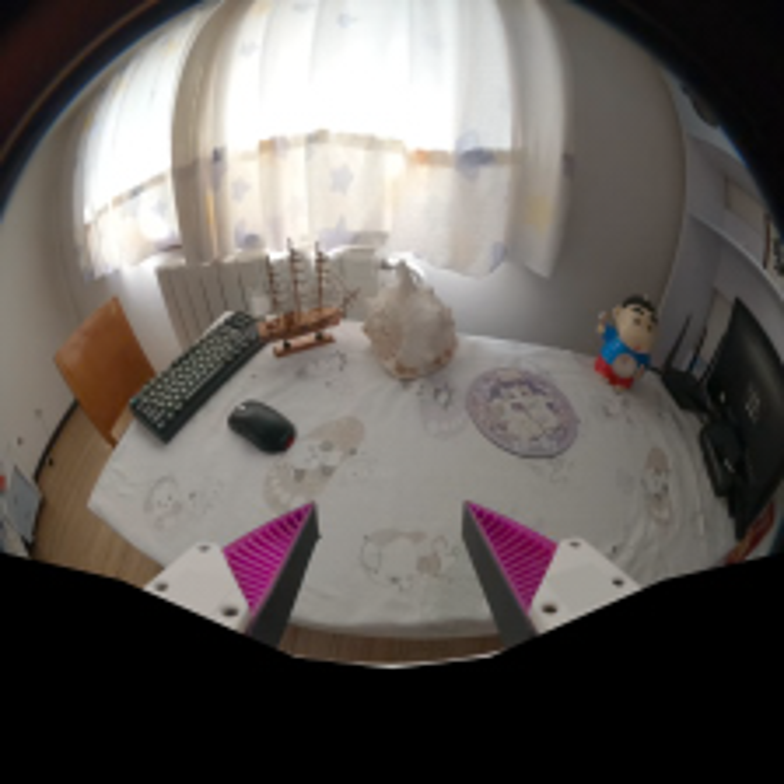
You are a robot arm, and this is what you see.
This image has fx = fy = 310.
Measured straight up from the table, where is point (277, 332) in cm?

Roughly 6.5 centimetres.

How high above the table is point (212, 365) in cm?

Roughly 3.6 centimetres.

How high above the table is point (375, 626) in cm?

Roughly 0.0 centimetres.

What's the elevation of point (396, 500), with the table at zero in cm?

Roughly 0.0 centimetres.

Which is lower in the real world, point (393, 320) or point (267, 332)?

Point (267, 332).

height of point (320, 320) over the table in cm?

Roughly 6.3 centimetres.

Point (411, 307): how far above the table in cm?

Roughly 12.0 centimetres.

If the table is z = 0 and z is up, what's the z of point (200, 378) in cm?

Roughly 3.6 centimetres.

